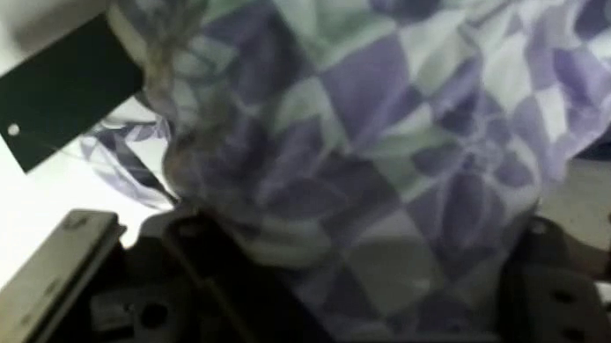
pixel [332, 252] camera depth: 11 cm
dark tag position in the image: [61, 91]
nearer item, pixel [33, 11] vs pixel [292, 211]: pixel [292, 211]
